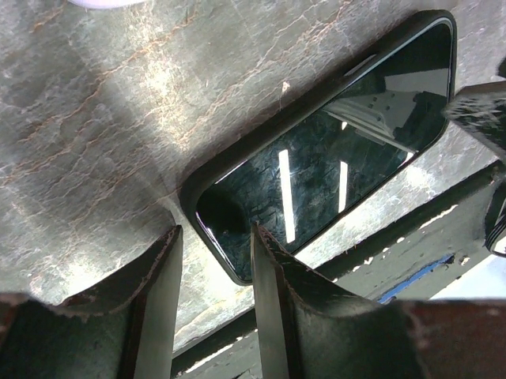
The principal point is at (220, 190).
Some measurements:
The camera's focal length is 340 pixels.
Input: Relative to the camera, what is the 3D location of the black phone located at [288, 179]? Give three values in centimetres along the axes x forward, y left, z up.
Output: (15.5, -3.1, 0.5)
